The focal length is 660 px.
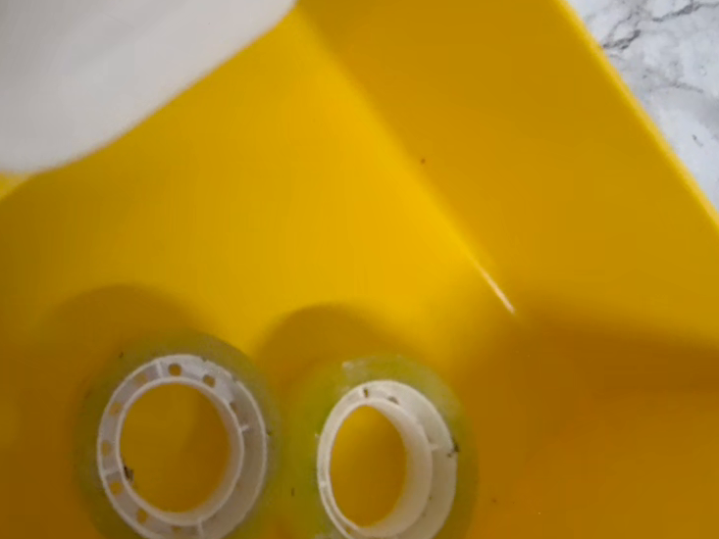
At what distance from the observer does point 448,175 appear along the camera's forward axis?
0.734ft

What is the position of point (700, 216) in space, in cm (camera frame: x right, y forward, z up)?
(8.1, 18.9, 1.1)

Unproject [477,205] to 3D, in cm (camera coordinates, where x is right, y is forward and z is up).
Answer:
(3.4, 22.6, 1.8)

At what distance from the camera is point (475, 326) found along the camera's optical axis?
23.7 centimetres

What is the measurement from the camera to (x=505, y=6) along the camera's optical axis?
7.08 inches

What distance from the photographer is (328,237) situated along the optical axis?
0.705 ft

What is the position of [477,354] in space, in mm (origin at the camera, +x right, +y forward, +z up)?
(37, 236, -28)

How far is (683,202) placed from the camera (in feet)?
0.62

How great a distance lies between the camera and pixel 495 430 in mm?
237

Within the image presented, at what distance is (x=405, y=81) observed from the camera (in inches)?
8.21

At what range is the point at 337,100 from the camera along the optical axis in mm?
220

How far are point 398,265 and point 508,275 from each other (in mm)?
38

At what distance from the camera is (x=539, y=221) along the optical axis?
21.7 centimetres
